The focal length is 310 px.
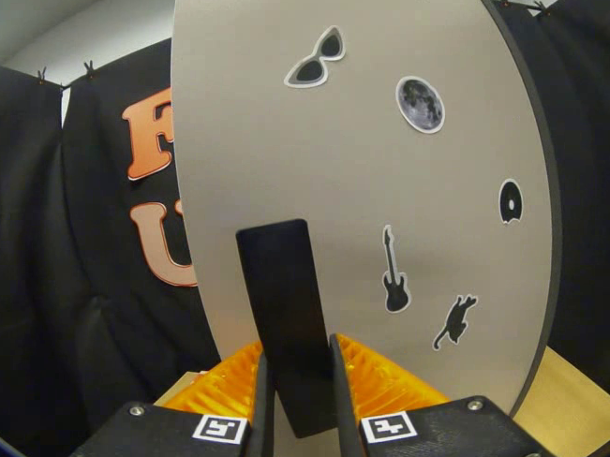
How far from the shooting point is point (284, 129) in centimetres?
14.7

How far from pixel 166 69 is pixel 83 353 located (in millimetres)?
1156

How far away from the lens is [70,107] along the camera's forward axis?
859 mm

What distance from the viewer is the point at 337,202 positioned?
158mm

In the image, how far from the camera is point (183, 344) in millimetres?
861

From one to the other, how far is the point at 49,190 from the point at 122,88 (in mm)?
500

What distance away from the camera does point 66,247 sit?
0.843 meters

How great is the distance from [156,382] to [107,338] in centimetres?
24.8

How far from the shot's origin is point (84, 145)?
854 millimetres

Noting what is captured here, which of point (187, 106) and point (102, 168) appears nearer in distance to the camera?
point (187, 106)

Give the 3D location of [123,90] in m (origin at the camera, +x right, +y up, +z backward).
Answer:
(-0.634, 0.538, -0.826)

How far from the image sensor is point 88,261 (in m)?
0.867

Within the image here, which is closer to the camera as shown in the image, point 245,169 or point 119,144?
point 245,169

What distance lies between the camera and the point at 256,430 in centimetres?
7.1

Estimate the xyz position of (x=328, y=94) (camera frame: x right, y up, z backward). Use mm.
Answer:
(13, 83, -151)

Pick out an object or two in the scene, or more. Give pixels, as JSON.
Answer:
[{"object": "cat", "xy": [455, 321]}, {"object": "guitar", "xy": [392, 277]}, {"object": "pale grey shoe cabinet door", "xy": [351, 169]}, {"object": "light wooden tabletop", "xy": [576, 413]}, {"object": "moon", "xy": [420, 105]}]

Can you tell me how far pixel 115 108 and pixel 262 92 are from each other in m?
1.012
